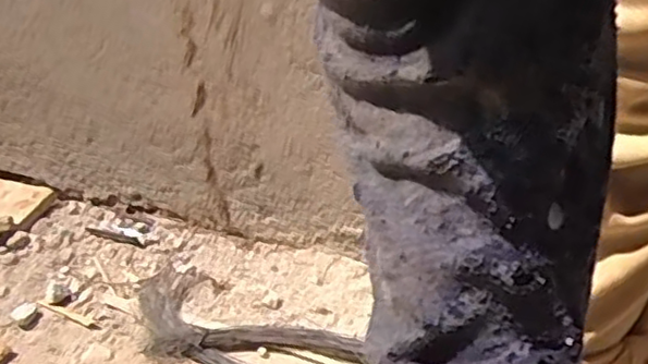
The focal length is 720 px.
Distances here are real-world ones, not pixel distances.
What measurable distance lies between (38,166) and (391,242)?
0.860 meters

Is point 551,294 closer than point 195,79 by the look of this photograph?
Yes

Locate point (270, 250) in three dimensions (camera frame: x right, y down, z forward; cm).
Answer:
(-7.0, 8.9, 93.8)

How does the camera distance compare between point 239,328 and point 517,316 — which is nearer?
point 517,316

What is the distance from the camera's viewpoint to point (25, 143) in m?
0.998

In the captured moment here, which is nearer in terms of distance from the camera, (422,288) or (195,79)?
(422,288)

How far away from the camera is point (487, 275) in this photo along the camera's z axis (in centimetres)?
25.2

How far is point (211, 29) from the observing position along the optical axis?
836 mm

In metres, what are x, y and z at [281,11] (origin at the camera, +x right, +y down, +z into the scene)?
(-0.047, -0.184, 0.801)

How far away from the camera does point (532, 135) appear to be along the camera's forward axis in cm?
24.7

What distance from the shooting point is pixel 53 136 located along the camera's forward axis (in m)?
0.985

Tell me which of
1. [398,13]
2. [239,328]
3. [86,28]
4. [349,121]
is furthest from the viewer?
[86,28]

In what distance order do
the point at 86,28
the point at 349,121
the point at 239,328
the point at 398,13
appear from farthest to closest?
1. the point at 86,28
2. the point at 239,328
3. the point at 349,121
4. the point at 398,13

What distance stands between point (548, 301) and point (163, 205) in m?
0.780

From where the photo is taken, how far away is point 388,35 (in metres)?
0.255

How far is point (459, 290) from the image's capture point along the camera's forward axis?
0.846 feet

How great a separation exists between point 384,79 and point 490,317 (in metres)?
0.092

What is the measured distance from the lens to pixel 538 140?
24.6 centimetres

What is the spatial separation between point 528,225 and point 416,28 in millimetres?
76

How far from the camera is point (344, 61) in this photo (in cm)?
27.6

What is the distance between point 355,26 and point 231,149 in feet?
2.140

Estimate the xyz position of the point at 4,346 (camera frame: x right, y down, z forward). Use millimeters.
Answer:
(-349, 179, 759)

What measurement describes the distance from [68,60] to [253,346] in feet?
1.461
